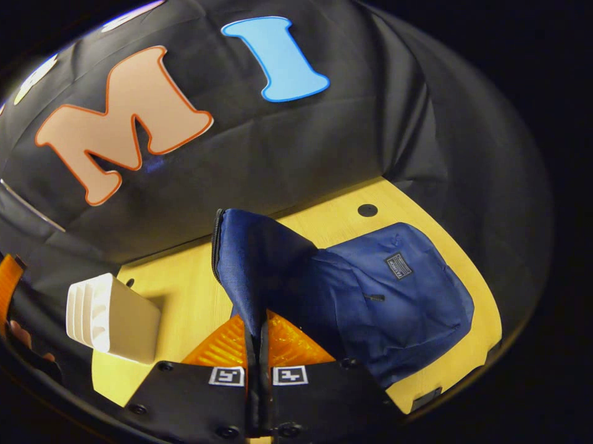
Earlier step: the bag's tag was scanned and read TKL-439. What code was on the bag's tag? TKL-439
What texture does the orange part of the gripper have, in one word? Ridged
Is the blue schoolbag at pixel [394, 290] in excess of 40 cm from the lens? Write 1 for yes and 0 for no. 0
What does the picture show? A gripper lifts part of a dark blue bag on a yellow table, with a white ridged object to the left and large letters on a black backdrop behind.
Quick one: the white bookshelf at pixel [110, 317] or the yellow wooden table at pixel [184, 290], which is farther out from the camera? yellow wooden table
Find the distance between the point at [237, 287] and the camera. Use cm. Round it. 12
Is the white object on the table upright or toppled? Upright
